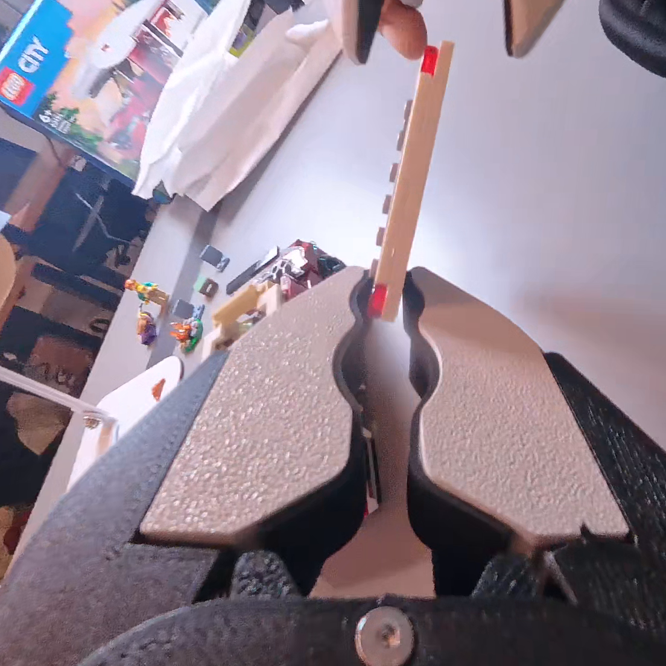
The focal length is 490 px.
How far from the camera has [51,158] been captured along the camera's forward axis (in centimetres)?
190.0

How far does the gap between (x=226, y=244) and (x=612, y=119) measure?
369mm

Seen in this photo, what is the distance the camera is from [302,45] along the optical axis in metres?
0.59

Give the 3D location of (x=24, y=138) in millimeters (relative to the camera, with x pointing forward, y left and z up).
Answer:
(2624, 1538, 996)

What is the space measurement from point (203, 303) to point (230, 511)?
0.43 m

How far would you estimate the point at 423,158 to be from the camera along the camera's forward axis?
10.3 cm

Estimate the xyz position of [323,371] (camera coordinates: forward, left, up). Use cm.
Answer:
(9.1, 0.1, -0.7)

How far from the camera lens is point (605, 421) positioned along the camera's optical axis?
7.7cm

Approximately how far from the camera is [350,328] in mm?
103

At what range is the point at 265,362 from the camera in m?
0.10

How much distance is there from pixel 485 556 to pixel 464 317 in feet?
0.16

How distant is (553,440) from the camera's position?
2.93 inches

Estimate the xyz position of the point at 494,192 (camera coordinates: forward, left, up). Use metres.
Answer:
(0.268, -0.095, 0.081)

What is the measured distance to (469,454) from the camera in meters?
0.07

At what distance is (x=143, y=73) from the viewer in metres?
0.62

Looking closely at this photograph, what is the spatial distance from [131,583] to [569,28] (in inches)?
13.74
